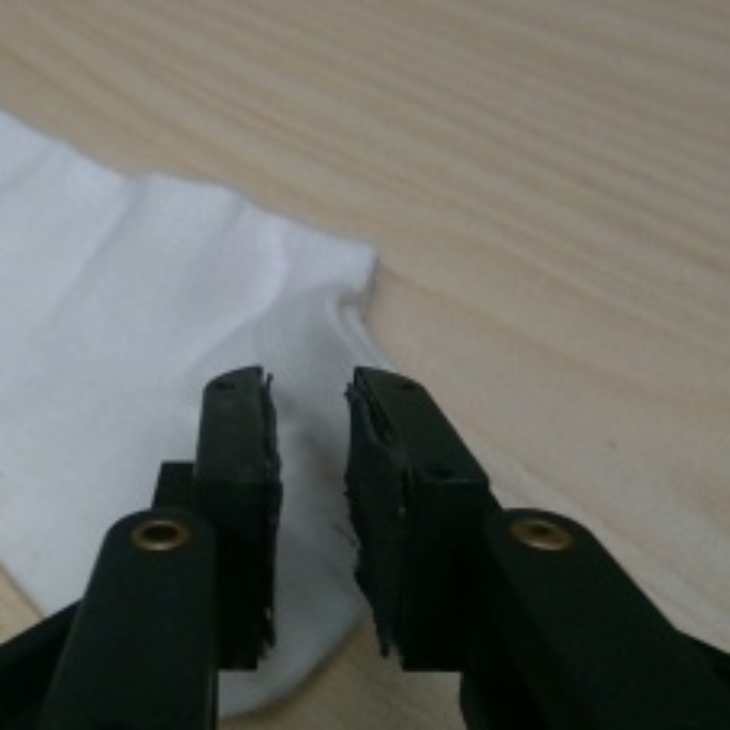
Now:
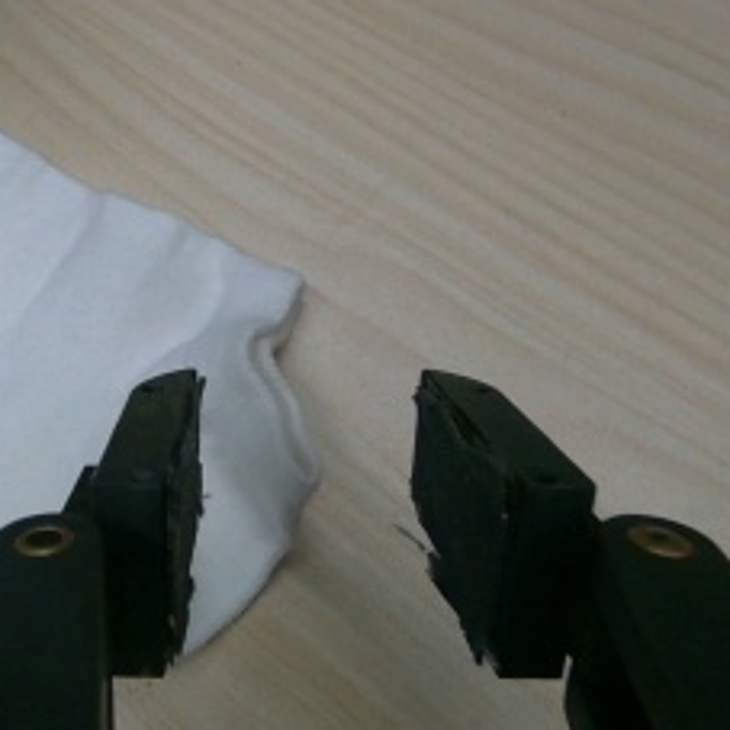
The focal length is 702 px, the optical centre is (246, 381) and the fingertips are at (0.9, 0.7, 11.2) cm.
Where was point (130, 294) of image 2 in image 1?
[182, 274]
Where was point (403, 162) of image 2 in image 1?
[466, 139]
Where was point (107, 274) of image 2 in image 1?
[154, 256]
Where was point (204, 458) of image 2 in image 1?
[284, 449]
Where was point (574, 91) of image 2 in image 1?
[633, 69]
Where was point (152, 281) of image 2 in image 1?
[207, 259]
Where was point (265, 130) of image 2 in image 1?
[315, 112]
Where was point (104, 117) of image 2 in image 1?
[139, 108]
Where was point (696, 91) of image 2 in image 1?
out of view
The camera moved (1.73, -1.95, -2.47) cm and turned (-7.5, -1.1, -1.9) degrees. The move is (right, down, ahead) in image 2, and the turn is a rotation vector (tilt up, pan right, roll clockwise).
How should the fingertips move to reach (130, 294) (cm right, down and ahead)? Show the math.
Match in image 1: (182, 274)
Lens distortion: small
With the camera's turn undone = (182, 274) rotated by (7.5, 1.1, 1.9) degrees = (199, 176)
Parallax in y = 176 − 294 = -118 px
Pixels from centre = 176 − 381 = -205 px
Depth = (focal length × move down − pixels from centre × move ahead) / parallax = (702 × (-1.95) − (-205) × (-2.47)) / (-118) = (-1368.9 − 506.35) / (-118) = -1875.25 / (-118) = 15.9 cm
Right of the camera = (x − centre x) × depth / focal length = (130 − 246) × 15.9 / 702 = -2.6 cm
Down from the camera = (y − centre y) × depth / focal length = (294 − 381) × 15.9 / 702 = -2.0 cm
From the fingertips = (right, down, depth) − fingertips = (-2.6, -2.0, 15.9) − (0.9, 0.7, 11.2) = (-3.5, -2.7, 4.7) cm
Would closing now pinch that exact spot? no
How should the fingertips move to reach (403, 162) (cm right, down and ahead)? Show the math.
Match in image 1: (466, 139)
Lens distortion: small
With the camera's turn undone = (466, 139) rotated by (7.5, 1.1, 1.9) degrees = (504, 37)
Parallax in y = 37 − 162 = -125 px
Pixels from centre = 37 − 381 = -344 px
Depth = (focal length × move down − pixels from centre × move ahead) / parallax = (702 × (-1.95) − (-344) × (-2.47)) / (-125) = (-1368.9 − 849.68) / (-125) = -2218.58 / (-125) = 17.7 cm
Right of the camera = (x − centre x) × depth / focal length = (403 − 246) × 17.7 / 702 = 4.0 cm
Down from the camera = (y − centre y) × depth / focal length = (162 − 381) × 17.7 / 702 = -5.5 cm
From the fingertips = (right, down, depth) − fingertips = (4.0, -5.5, 17.7) − (0.9, 0.7, 11.2) = (3.1, -6.2, 6.5) cm
Would closing now pinch that exact spot? no
